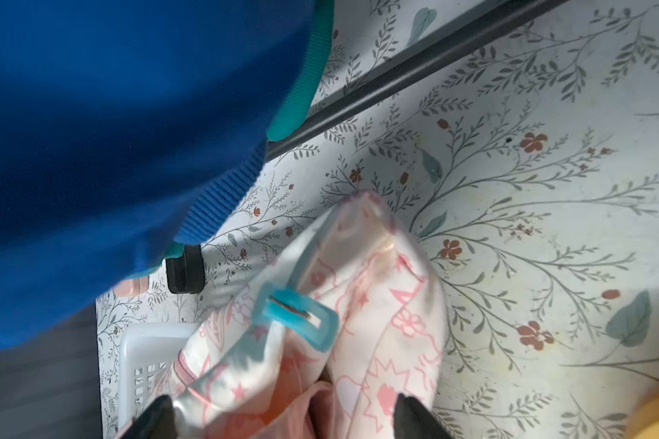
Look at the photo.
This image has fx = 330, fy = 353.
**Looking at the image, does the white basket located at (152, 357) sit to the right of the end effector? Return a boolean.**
False

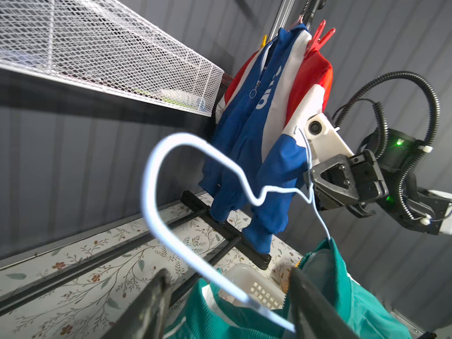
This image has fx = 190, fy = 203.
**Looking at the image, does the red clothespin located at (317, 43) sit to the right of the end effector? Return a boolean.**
True

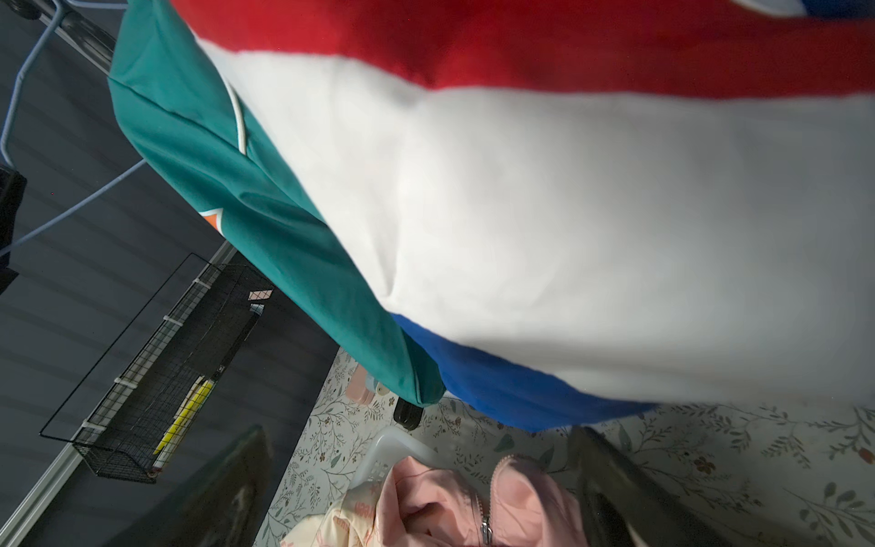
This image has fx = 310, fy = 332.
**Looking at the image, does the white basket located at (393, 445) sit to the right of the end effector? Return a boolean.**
False

